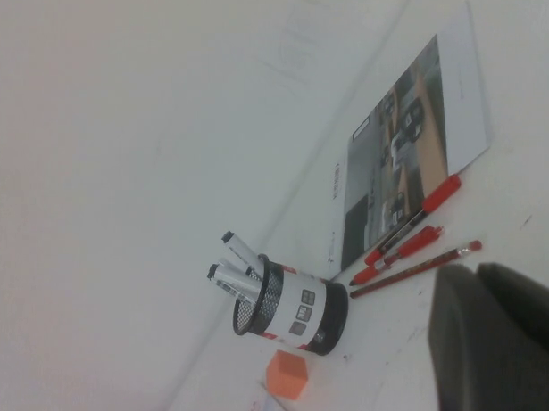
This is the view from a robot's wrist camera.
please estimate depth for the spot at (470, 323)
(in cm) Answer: Around 9.2 cm.
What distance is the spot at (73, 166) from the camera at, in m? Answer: Around 0.897 m.
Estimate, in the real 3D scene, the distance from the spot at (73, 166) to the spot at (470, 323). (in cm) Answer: Around 88.9 cm.
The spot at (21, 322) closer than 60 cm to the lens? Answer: No.
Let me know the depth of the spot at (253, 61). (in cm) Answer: Around 85.4 cm.
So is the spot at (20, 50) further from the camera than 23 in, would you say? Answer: Yes.
